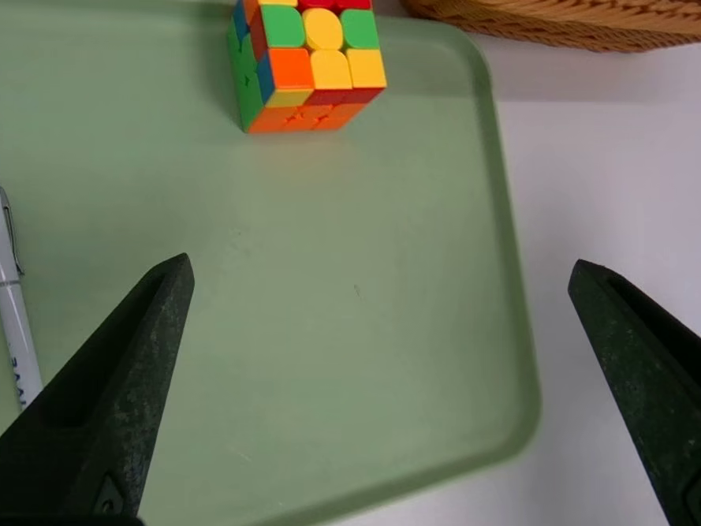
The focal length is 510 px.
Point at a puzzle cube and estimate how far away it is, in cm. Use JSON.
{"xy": [304, 42], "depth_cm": 22.2}
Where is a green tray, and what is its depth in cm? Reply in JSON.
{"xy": [353, 391], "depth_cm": 27.4}
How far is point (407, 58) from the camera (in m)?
0.308
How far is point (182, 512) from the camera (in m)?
0.235
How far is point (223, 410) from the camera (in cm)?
24.6
